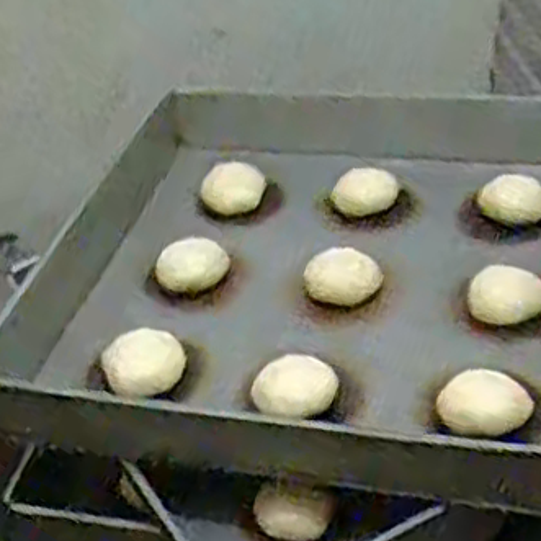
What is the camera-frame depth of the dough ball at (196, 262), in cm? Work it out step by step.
Edge pixels: (153, 266), (230, 265)
True span across the view ≈ 6.2 cm
Span in pixels = sqrt((230 - 153)^2 + (266 - 265)^2) = 77 px
Focal length ≈ 980 px
Depth = focal length * true span / span in pixels = 980 * 6.2 / 77 = 78.9 cm
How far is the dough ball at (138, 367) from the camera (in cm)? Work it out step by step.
Edge pixels: (99, 362), (186, 362)
True span across the view ≈ 6.2 cm
Span in pixels = 186 - 99 = 87 px
Depth = focal length * true span / span in pixels = 980 * 6.2 / 87 = 69.8 cm
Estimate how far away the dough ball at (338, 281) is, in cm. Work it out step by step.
Edge pixels: (302, 277), (383, 277)
True span across the view ≈ 6.2 cm
Span in pixels = 383 - 302 = 81 px
Depth = focal length * true span / span in pixels = 980 * 6.2 / 81 = 75.0 cm
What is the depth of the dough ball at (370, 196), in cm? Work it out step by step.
Edge pixels: (330, 193), (400, 193)
True span across the view ≈ 6.0 cm
Span in pixels = 400 - 330 = 70 px
Depth = focal length * true span / span in pixels = 980 * 6.0 / 70 = 84.0 cm
